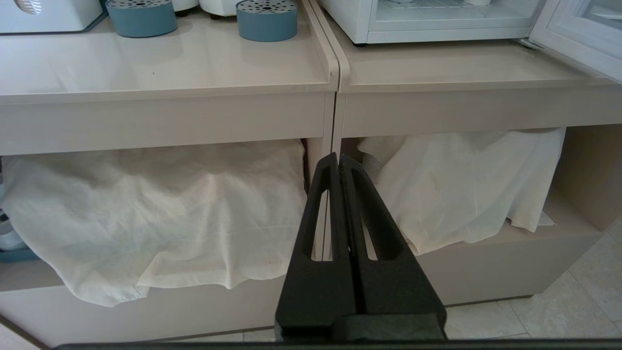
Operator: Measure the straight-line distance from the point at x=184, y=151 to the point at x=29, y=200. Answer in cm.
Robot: 36.6 centimetres
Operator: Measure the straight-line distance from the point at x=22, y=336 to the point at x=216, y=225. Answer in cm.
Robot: 64.3 centimetres
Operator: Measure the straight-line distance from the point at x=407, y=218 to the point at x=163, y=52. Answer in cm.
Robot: 67.9 centimetres
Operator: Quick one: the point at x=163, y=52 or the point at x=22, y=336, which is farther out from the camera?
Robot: the point at x=22, y=336
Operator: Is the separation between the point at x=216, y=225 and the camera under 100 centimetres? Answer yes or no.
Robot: yes
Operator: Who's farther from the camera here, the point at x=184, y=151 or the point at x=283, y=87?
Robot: the point at x=184, y=151
